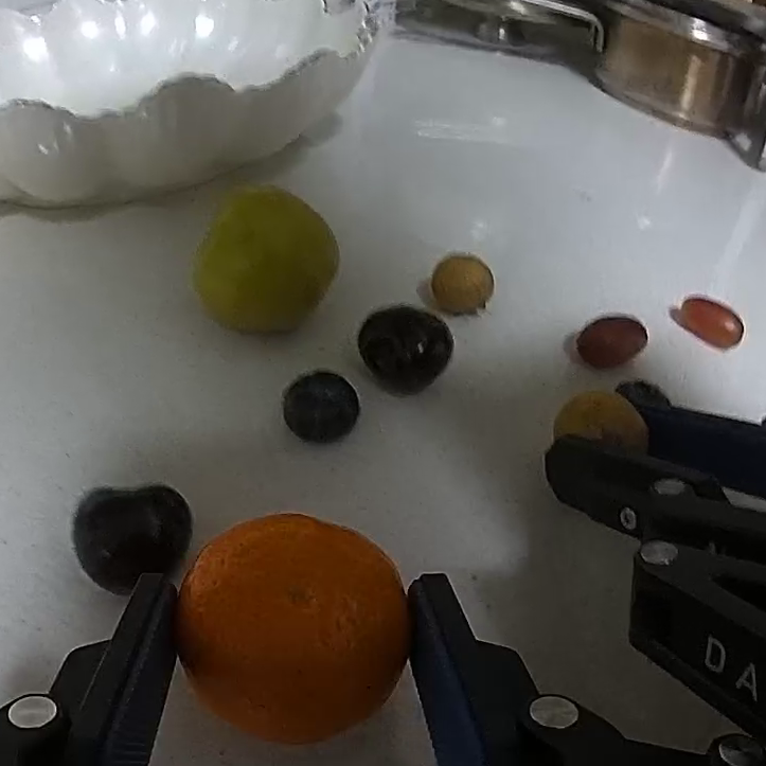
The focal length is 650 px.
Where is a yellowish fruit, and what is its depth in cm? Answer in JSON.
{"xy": [266, 260], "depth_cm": 19.6}
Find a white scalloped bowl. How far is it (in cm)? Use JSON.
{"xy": [225, 107], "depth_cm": 23.2}
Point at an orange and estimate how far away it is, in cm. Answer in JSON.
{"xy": [289, 623], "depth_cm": 10.2}
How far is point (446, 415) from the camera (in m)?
0.200
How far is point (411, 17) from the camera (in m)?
0.558
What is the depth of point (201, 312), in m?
0.232
